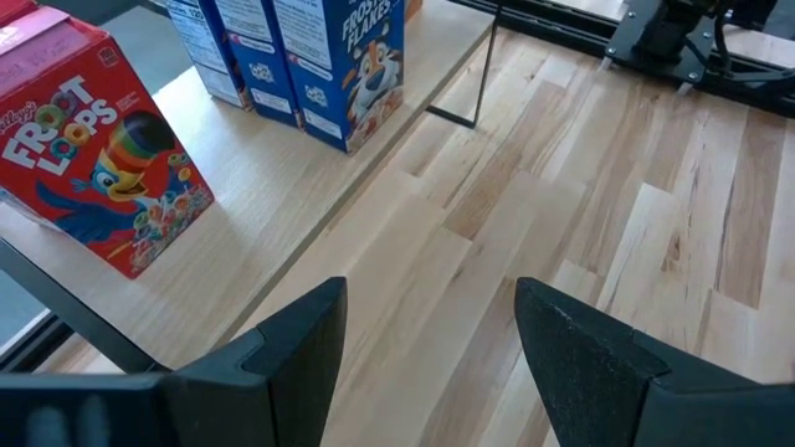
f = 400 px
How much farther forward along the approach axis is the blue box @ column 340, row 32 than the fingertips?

Still 14.6 centimetres.

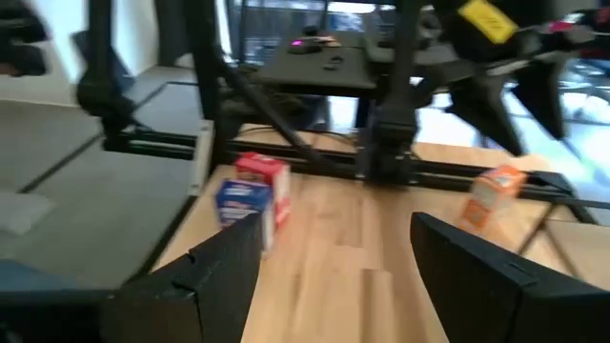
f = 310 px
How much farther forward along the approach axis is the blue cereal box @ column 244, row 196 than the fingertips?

Still 29.2 centimetres.

